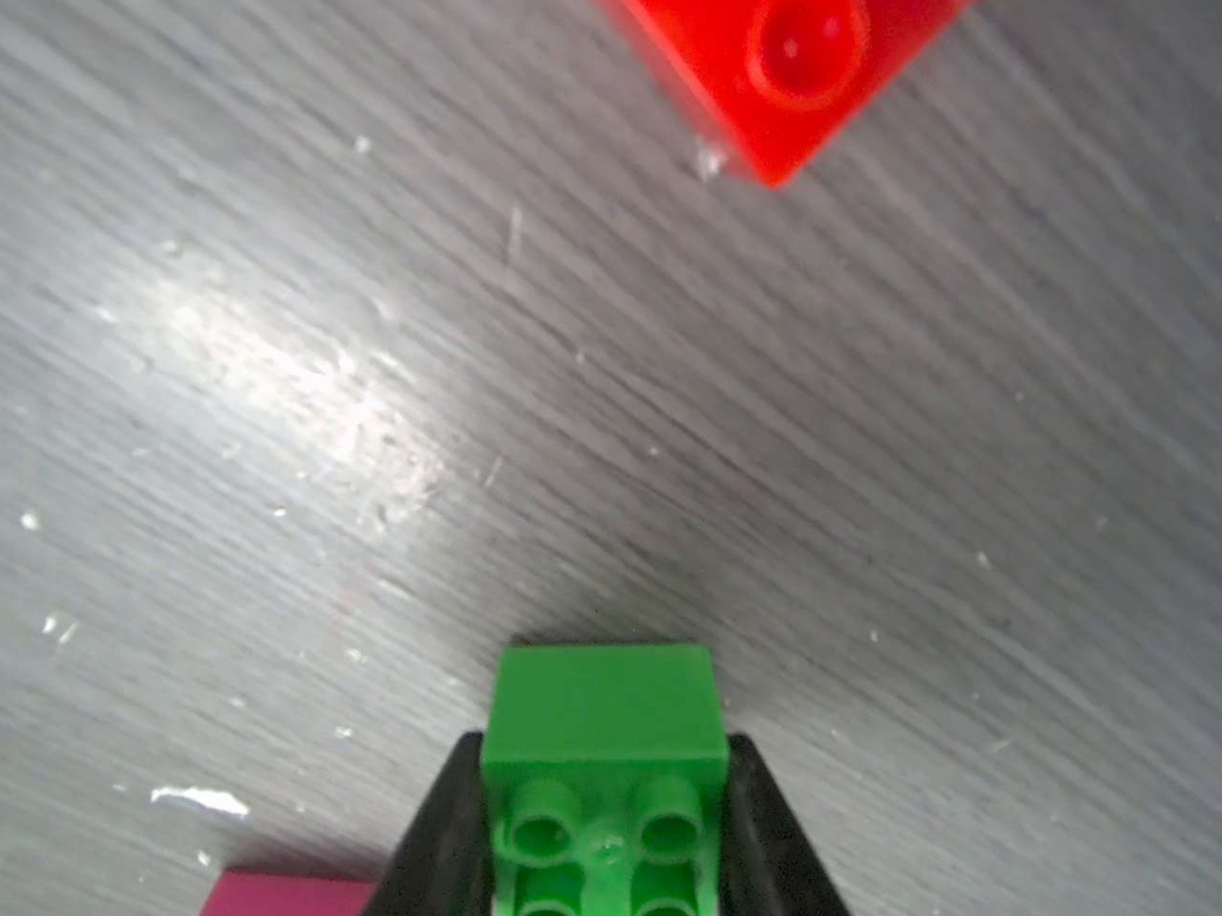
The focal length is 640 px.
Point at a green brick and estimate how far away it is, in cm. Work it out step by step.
Pixel: (608, 755)
Edge pixels: (487, 797), (723, 795)
Size in the image = sqrt((723 - 487)^2 + (797 - 795)^2) = 236 px
Real size: about 2.9 cm
Depth = focal length * real size / size in the image = 640 * 2.9 / 236 = 7.9 cm
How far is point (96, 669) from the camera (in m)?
0.10
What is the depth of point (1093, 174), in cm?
7.4
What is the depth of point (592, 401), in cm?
8.3
